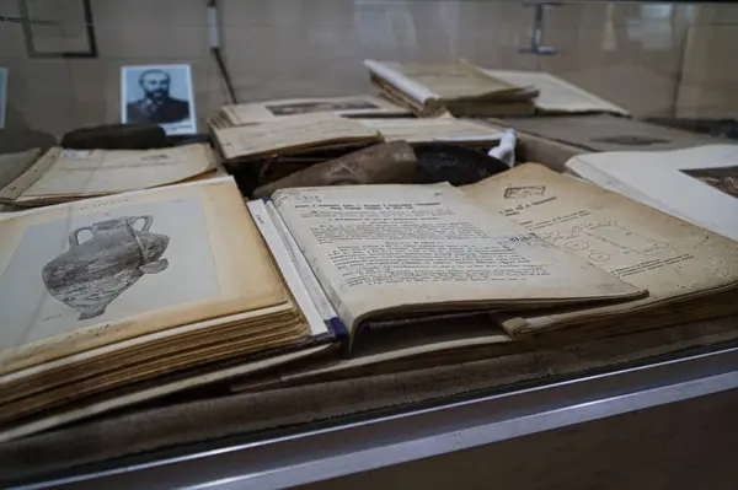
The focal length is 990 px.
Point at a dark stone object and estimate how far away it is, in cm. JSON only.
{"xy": [354, 170], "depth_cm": 86.2}
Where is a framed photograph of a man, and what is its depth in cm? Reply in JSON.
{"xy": [159, 97], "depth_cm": 128.6}
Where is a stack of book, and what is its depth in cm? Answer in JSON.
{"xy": [305, 108], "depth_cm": 119.4}
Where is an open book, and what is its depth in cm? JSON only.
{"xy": [428, 256], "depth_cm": 66.3}
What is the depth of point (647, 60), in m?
1.57
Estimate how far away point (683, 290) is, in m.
0.64
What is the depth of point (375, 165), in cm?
86.7
